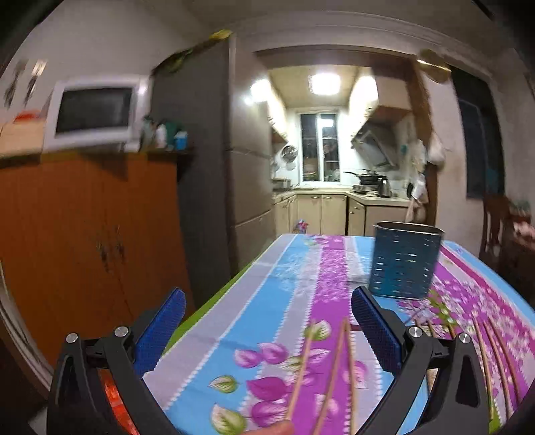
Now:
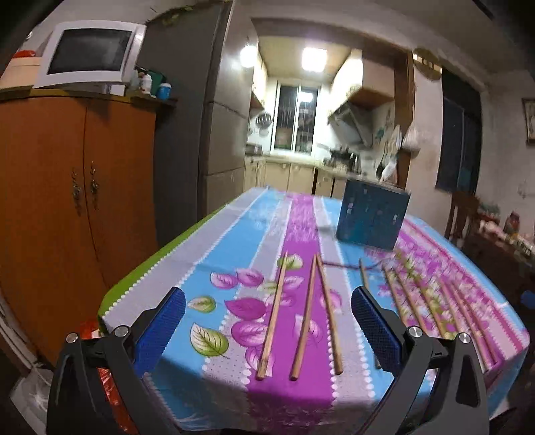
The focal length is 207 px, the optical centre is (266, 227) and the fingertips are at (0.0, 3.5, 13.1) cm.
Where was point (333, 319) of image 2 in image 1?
[354, 396]
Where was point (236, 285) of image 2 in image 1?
[259, 363]
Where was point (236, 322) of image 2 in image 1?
[256, 403]
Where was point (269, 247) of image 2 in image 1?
[295, 314]
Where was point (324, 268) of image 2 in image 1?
[353, 336]
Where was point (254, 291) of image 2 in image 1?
[277, 369]
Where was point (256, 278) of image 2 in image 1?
[280, 353]
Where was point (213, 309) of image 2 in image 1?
[235, 390]
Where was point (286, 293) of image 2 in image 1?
[310, 370]
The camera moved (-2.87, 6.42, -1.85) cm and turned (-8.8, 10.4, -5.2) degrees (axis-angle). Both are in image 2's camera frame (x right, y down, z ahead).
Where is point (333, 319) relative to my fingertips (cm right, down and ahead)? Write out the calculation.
In image 1: (354, 396)
Lens distortion: too large to triangulate
Depth ≈ 22.1 cm
Right of the camera ≈ 8.0 cm
Down from the camera ≈ 11.0 cm
Offset = (right, down, depth) - fingertips = (8.0, 11.0, 22.1) - (0.0, 3.5, 13.1) = (8.0, 7.5, 9.0) cm
Would the fingertips close on that exact spot? no
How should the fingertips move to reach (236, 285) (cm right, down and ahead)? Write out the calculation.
In image 1: (259, 363)
Lens distortion: too large to triangulate
Depth ≈ 27.6 cm
Right of the camera ≈ -4.1 cm
Down from the camera ≈ 8.0 cm
Offset = (right, down, depth) - fingertips = (-4.1, 8.0, 27.6) - (0.0, 3.5, 13.1) = (-4.1, 4.5, 14.5) cm
Would the fingertips close on that exact spot? no
